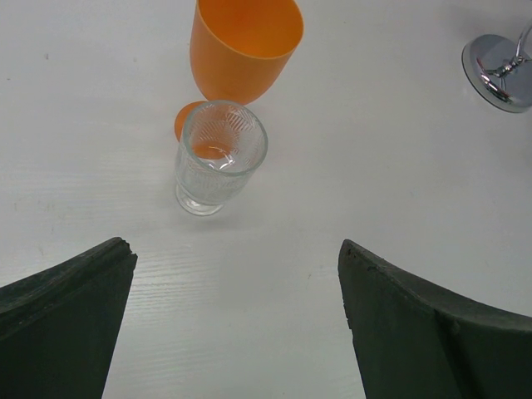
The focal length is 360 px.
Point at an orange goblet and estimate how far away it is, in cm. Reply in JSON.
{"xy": [246, 31], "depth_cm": 30.5}
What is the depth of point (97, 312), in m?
0.114
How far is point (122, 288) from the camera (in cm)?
13.7
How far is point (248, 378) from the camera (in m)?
0.328
